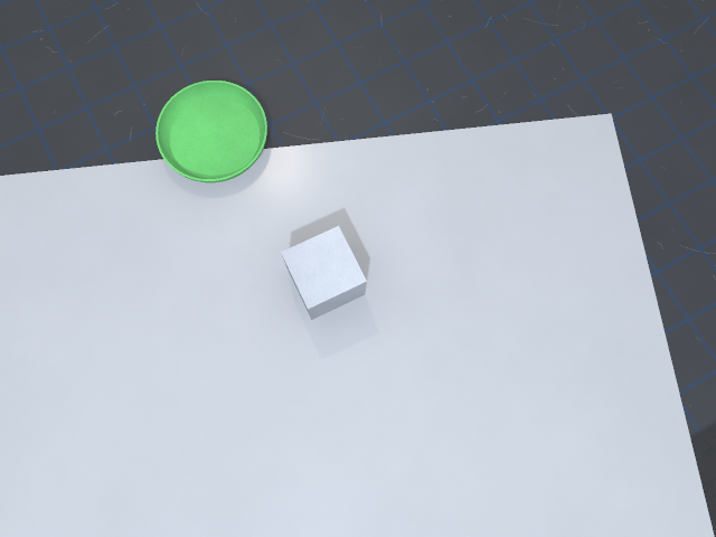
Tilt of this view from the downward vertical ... 14°
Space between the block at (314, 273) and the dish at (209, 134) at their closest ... 6.2 cm
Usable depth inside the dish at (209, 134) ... 0.9 cm
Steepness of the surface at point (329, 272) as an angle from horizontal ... 0°
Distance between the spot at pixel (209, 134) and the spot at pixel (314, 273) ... 12.2 cm
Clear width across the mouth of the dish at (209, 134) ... 6.4 cm
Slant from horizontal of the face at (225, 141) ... 0°
